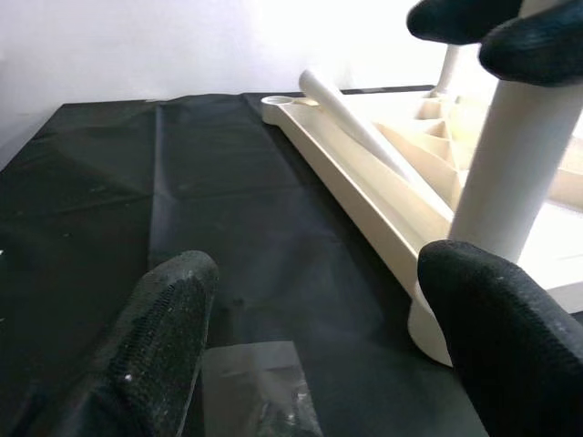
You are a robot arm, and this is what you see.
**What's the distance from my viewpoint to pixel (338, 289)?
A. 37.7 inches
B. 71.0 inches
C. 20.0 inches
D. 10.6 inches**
D. 10.6 inches

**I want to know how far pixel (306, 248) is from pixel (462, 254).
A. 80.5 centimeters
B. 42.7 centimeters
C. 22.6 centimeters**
C. 22.6 centimeters

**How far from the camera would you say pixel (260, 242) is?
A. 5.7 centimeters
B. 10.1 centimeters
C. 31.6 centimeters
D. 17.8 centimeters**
C. 31.6 centimeters

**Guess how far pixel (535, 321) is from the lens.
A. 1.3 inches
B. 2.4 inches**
B. 2.4 inches

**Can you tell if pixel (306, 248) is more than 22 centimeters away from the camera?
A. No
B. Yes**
B. Yes

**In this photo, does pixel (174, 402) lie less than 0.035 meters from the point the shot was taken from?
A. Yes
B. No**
B. No

